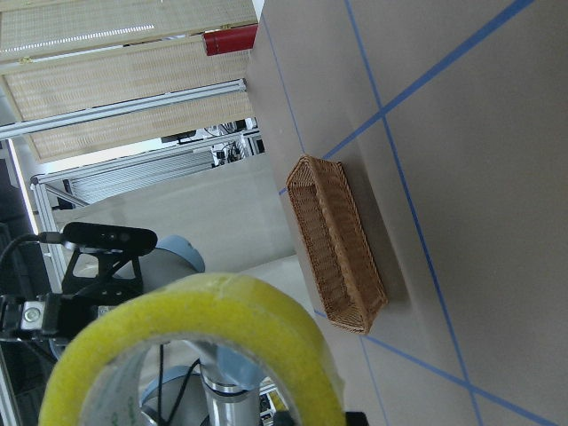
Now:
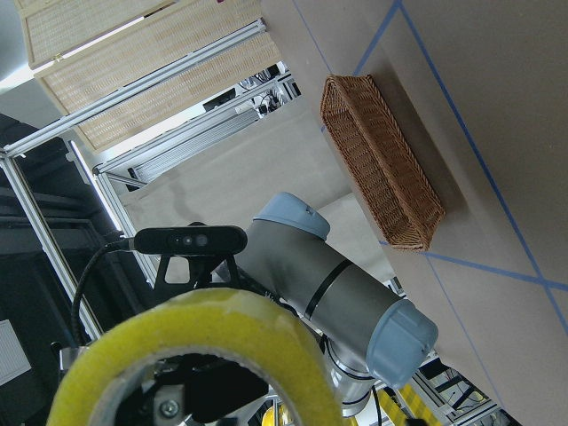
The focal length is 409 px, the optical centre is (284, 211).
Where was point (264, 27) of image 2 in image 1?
[244, 87]
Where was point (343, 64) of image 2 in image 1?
[316, 145]
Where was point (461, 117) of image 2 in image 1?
[420, 224]
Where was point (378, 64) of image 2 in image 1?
[351, 156]
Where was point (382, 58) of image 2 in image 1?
[355, 152]
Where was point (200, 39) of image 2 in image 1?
[177, 79]
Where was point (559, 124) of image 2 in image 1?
[505, 257]
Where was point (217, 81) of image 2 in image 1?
[185, 121]
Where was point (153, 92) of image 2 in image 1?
[118, 117]
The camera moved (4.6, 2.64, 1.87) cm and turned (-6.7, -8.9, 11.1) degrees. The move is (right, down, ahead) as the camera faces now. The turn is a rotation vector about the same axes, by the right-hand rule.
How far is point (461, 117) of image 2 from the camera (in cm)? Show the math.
Match in image 1: (420, 224)
Lens distortion: small
Without the rotation = (420, 224) rotated by (6.7, 8.9, -11.1) degrees = (491, 141)
Shift in x = 491 - 461 = 30 px
Pixels from centre = 491 - 284 = 207 px
Depth = (focal length · move right - pixels from centre · move ahead) / shift = (409 · 4.6 - 207 · 1.87) / 30 = (1881.4 - 387.09) / 30 = 1494.31 / 30 = 49.8 cm
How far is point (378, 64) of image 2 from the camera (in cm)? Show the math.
Match in image 1: (351, 156)
Lens distortion: small
Without the rotation = (351, 156) rotated by (6.7, 8.9, -11.1) degrees = (403, 84)
Shift in x = 403 - 378 = 25 px
Pixels from centre = 403 - 284 = 119 px
Depth = (focal length · move right - pixels from centre · move ahead) / shift = (409 · 4.6 - 119 · 1.87) / 25 = (1881.4 - 222.53) / 25 = 1658.87 / 25 = 66.4 cm
